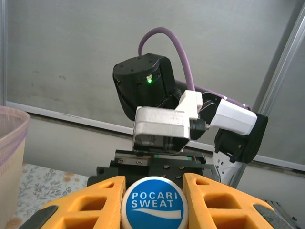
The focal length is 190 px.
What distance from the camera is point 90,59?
2.436ft

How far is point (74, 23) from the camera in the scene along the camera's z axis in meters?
0.704

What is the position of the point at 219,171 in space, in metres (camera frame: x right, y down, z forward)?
(0.172, 0.142, 0.463)

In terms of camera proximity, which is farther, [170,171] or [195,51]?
[195,51]

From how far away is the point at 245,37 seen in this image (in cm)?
71.0

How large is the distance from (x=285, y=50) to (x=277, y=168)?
54.6cm

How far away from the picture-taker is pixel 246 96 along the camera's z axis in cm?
78.1

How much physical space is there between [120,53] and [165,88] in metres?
0.551

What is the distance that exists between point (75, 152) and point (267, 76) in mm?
909

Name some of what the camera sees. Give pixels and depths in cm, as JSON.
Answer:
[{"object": "bin", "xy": [10, 143], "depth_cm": 41.4}]

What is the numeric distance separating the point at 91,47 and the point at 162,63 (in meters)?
0.593

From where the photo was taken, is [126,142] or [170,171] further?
[126,142]

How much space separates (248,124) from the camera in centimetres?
41.2

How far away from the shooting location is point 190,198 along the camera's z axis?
0.232ft

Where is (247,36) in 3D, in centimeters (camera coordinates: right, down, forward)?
(37.0, -29.8, 70.9)

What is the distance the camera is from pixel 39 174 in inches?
28.43

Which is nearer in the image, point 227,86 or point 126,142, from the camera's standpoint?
point 227,86

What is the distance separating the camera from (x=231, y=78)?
29.90 inches
